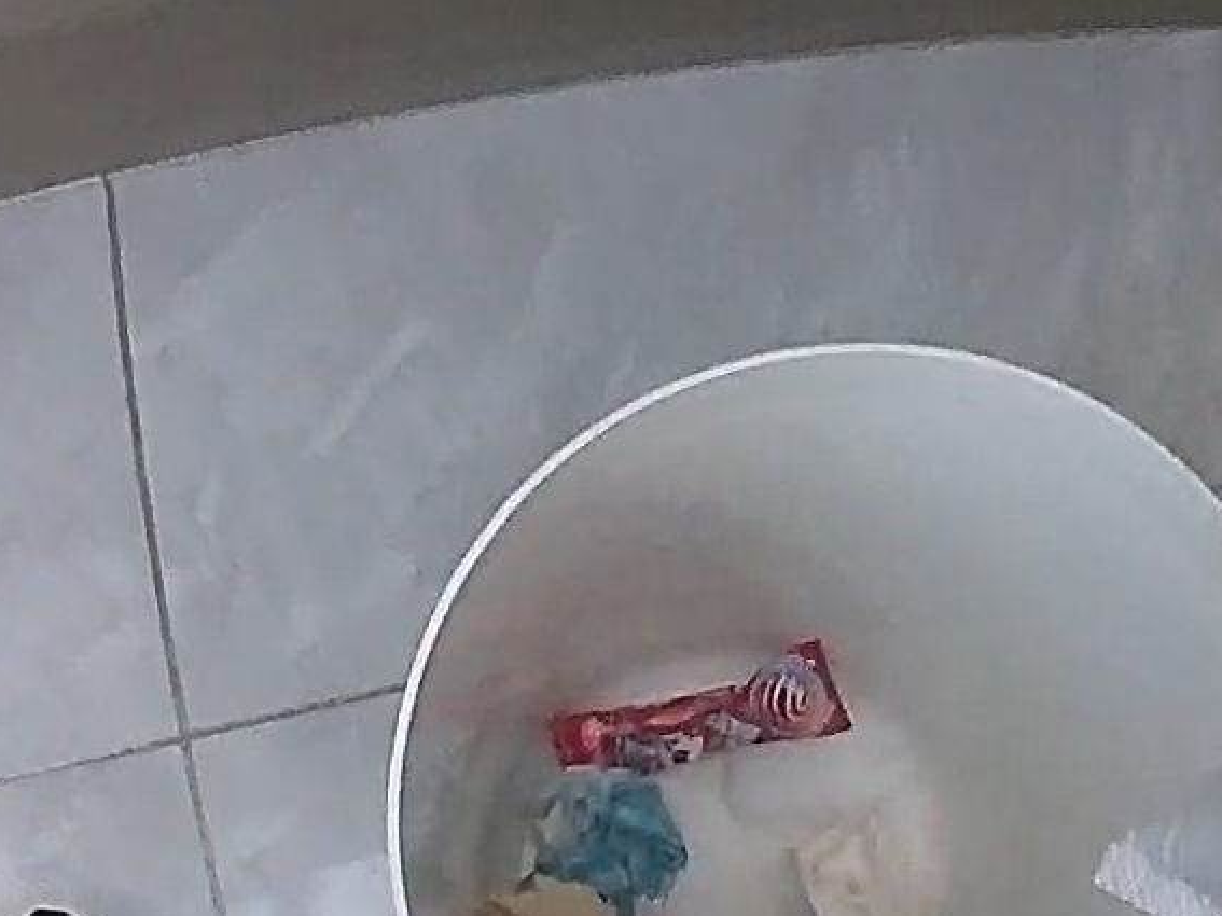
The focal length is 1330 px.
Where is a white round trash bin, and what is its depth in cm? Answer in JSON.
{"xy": [1054, 628], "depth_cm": 42.0}
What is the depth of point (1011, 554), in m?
0.407
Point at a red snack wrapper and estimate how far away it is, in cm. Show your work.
Pixel: (789, 697)
Endpoints: (554, 753), (835, 683)
Apparent size = √((835 - 554)² + (753 - 683)²) = 290 px
Physical size ≈ 11.8 cm
Depth = focal length · physical size / apparent size = 1330 · 11.8 / 290 = 54.1 cm
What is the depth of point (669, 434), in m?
0.336
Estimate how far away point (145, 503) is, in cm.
56.4
